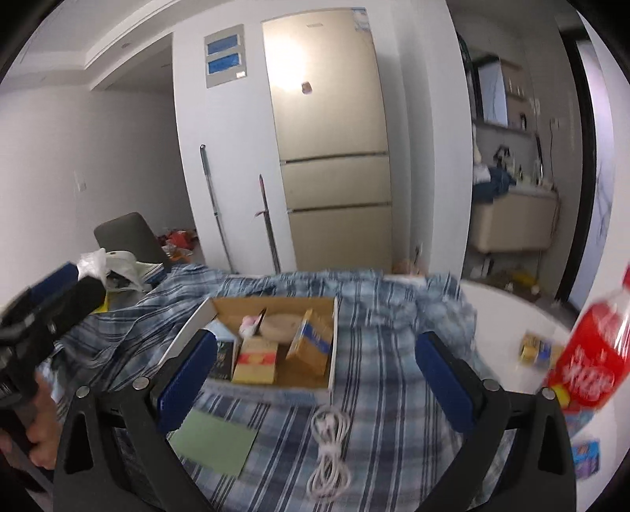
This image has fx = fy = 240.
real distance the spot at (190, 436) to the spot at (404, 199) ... 173 cm
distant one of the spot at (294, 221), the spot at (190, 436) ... The spot at (294, 221)
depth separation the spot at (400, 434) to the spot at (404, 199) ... 140 cm
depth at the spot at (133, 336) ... 34 cm
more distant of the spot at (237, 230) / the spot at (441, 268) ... The spot at (237, 230)
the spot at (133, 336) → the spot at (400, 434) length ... 46 cm
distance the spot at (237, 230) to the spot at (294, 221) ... 79 cm
